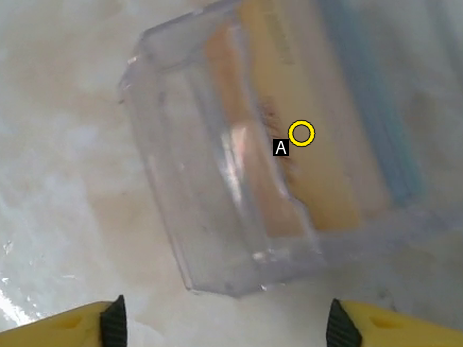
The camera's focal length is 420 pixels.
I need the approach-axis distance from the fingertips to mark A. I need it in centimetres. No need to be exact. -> 6 cm
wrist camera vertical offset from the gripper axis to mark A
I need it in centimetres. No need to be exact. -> Up 2 cm
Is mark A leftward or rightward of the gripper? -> Right
